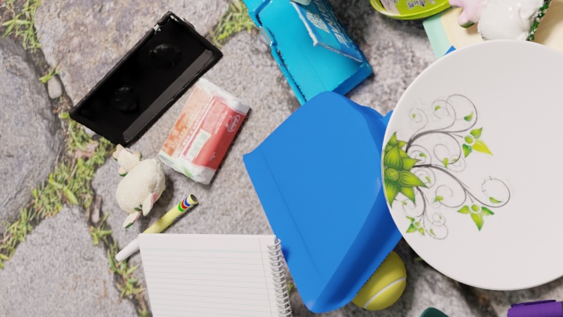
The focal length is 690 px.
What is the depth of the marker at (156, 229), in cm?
85.7
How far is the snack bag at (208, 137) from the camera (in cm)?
84.7
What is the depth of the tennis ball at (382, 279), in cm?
68.8
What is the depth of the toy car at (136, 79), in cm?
89.5
